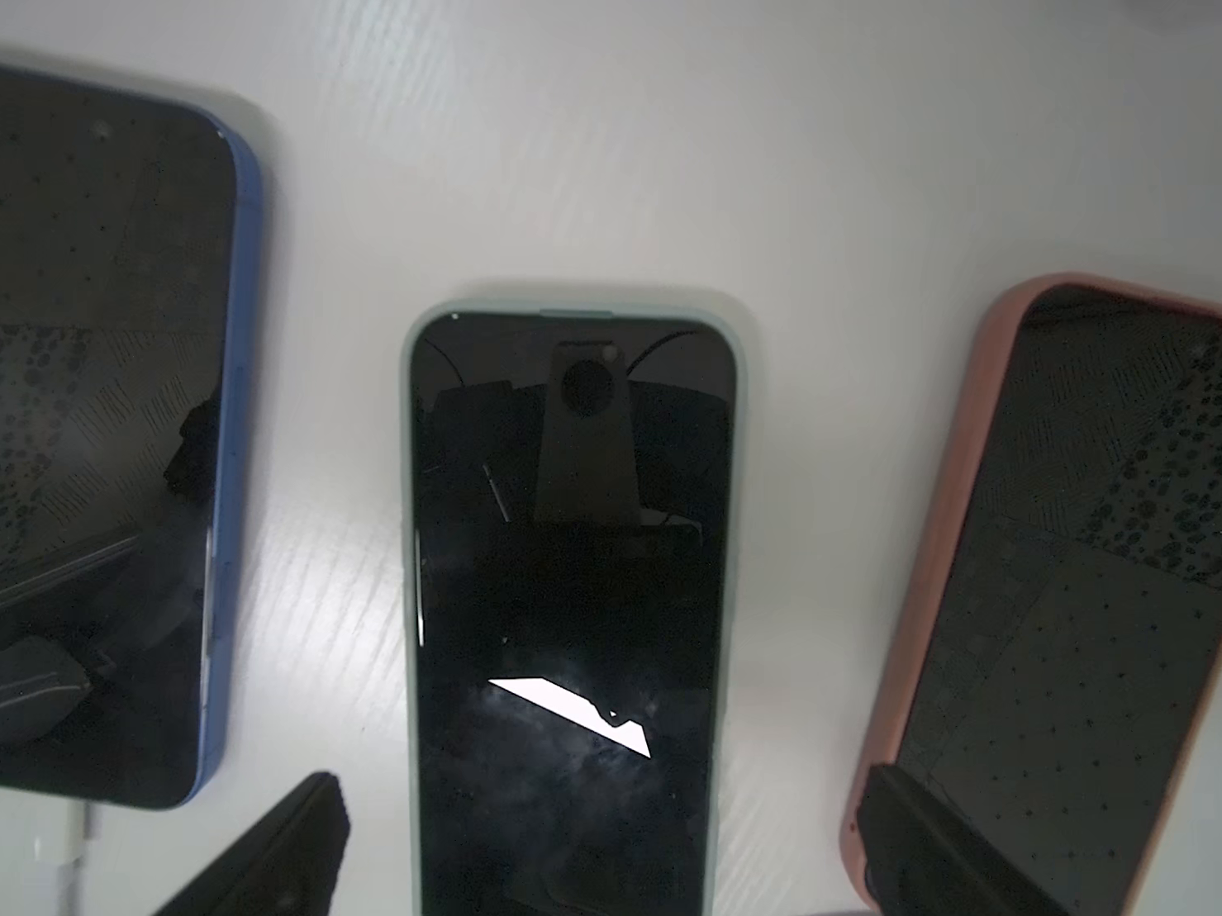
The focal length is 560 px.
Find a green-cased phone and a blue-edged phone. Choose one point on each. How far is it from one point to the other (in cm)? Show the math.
Green-cased phone: pixel (568, 634), depth ≈ 12.9 cm
Blue-edged phone: pixel (54, 430), depth ≈ 12.0 cm
Difference across the image ≈ 11.9 cm
Depth difference = 12.9 - 12.0 = 0.9 cm
Distance = √(difference across the image² + depth difference²) = √(11.9² + 0.9²) = 11.9 cm
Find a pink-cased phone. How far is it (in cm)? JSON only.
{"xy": [1100, 600], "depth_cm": 13.1}
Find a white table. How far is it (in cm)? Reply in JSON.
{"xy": [669, 173], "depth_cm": 12.6}
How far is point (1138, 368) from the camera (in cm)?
12.5
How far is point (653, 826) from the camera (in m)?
0.136
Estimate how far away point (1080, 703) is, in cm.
13.4
